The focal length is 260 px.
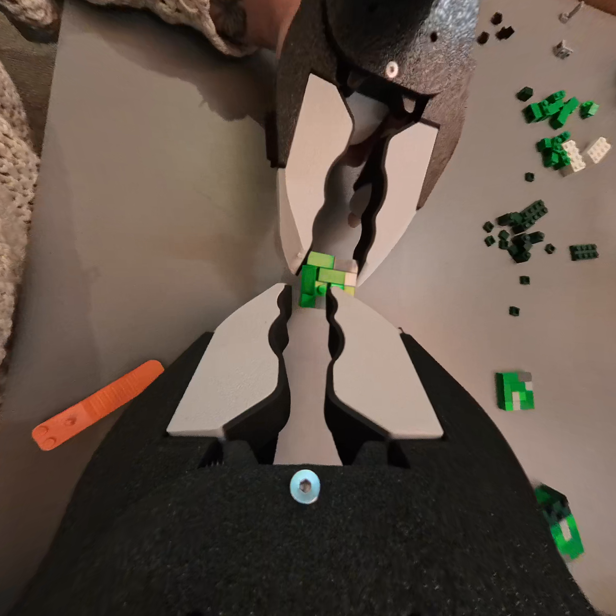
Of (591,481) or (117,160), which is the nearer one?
(117,160)

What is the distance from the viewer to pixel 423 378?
77 millimetres

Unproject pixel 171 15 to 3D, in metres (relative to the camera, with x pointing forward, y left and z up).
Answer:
(0.179, 0.095, 0.203)

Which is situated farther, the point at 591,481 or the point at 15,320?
the point at 591,481

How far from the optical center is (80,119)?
0.179 metres

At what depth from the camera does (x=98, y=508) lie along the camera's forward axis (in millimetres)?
49

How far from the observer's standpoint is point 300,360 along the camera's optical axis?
19.7 cm

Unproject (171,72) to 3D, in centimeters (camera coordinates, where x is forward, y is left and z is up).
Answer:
(19.6, 10.4, 17.9)

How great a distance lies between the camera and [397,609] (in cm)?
3.7

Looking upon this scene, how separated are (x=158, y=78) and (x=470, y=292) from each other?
30.9 centimetres

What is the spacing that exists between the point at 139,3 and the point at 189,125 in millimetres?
82

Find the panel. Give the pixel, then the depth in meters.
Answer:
(333, 275), 0.152 meters

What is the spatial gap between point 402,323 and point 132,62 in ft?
0.942

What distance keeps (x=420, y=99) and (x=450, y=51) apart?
0.020m

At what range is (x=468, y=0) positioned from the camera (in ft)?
0.382

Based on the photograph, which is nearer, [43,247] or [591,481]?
[43,247]

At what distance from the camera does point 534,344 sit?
0.248 meters

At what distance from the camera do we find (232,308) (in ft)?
0.623
